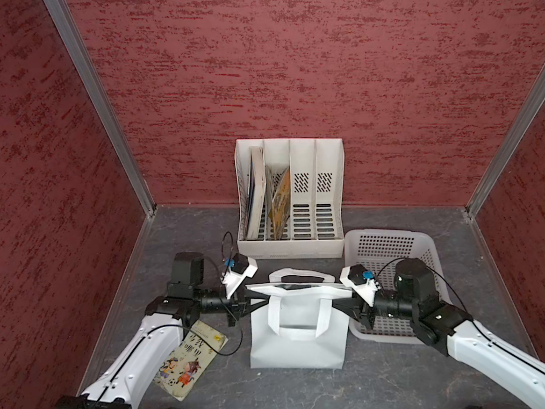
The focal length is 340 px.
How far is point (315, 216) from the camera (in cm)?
118.8
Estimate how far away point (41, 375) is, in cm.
74.9
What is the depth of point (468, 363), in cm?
56.0
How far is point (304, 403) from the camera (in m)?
0.82
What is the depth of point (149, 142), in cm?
106.2
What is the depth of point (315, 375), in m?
0.86
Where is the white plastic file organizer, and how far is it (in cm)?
(286, 190), 104.1 cm
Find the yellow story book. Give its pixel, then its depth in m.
(278, 184), 0.967 m
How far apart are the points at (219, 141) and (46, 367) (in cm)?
73.6
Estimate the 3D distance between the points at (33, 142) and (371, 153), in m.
0.89
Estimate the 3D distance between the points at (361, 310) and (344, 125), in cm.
58.3
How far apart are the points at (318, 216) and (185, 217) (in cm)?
47.2
